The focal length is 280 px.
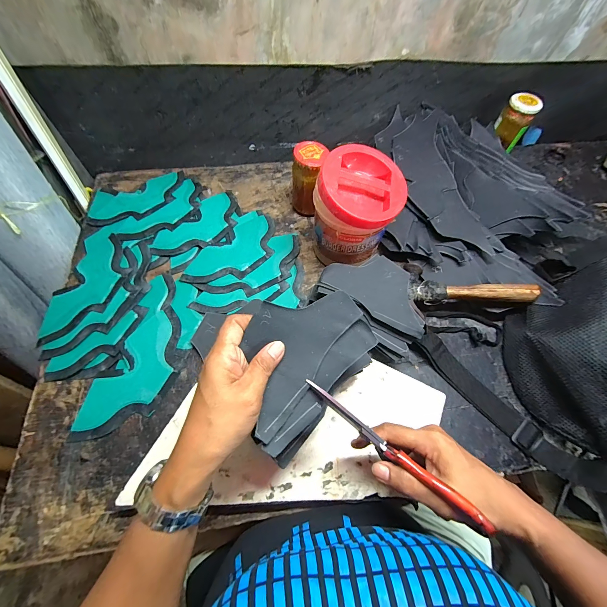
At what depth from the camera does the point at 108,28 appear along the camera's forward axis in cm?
44.9

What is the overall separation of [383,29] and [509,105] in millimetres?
296

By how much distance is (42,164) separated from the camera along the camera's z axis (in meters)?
0.489

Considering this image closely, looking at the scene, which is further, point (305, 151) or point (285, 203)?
point (285, 203)

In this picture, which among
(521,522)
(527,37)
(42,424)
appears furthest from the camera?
(527,37)

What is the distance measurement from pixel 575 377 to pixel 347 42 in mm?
626

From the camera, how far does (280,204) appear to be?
557mm

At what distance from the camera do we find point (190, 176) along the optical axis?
0.583 metres

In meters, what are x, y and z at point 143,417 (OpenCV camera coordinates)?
(-0.206, 0.146, 0.361)

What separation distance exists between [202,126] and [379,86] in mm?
363

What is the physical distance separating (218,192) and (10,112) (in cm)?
30.7

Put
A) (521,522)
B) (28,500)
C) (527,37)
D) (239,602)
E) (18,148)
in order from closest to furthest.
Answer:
1. (239,602)
2. (521,522)
3. (28,500)
4. (18,148)
5. (527,37)

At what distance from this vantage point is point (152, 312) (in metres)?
0.426

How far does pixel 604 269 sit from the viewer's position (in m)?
0.377

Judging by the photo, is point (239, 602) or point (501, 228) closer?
point (239, 602)

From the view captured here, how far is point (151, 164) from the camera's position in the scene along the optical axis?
2.122ft

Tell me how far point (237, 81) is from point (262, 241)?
298 millimetres

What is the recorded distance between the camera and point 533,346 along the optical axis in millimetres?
382

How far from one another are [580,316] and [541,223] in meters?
0.150

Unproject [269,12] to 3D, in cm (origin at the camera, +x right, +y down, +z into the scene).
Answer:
(-5.4, -46.3, 45.2)

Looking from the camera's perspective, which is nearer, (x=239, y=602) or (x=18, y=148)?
(x=239, y=602)

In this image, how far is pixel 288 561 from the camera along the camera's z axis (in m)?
0.199

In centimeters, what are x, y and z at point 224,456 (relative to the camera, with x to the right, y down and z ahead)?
(-5.9, 11.4, 20.9)
